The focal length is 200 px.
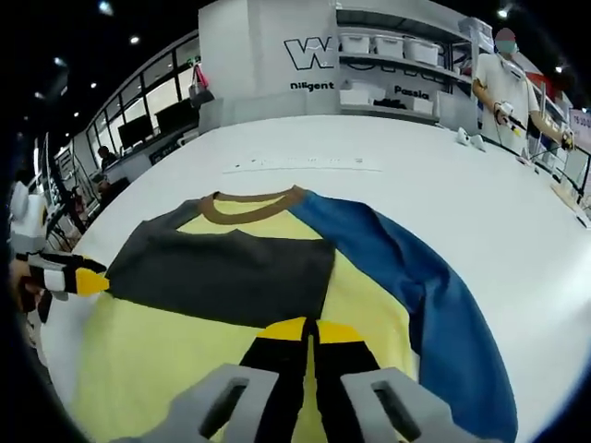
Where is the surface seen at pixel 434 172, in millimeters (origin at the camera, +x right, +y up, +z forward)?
(235, 109, 291)

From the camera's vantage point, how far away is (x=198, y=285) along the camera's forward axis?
14.9cm

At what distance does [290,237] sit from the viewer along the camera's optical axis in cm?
18.8

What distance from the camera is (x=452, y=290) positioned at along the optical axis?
114 millimetres

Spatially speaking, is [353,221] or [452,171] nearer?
[353,221]

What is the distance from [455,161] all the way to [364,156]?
0.239 meters

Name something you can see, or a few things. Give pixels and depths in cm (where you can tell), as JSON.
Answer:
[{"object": "yellow t-shirt", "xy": [166, 351], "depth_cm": 10.1}, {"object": "blue sleeve", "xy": [425, 295], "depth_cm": 11.4}, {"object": "standing person", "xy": [503, 78]}, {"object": "brown collar", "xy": [249, 205], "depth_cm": 23.8}]

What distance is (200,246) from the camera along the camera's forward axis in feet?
0.608

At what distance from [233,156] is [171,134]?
200.7 centimetres

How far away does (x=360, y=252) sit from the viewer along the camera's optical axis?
0.164 m

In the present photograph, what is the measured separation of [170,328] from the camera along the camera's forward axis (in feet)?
0.383

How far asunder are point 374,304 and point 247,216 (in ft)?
0.543

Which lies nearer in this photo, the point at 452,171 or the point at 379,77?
the point at 452,171

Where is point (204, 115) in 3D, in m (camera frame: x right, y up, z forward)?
(-1.165, 1.321, 1.714)

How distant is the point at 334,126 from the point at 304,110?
404mm

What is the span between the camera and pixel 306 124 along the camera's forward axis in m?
0.615

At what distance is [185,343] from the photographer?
10.9 cm

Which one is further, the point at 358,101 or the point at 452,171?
the point at 358,101
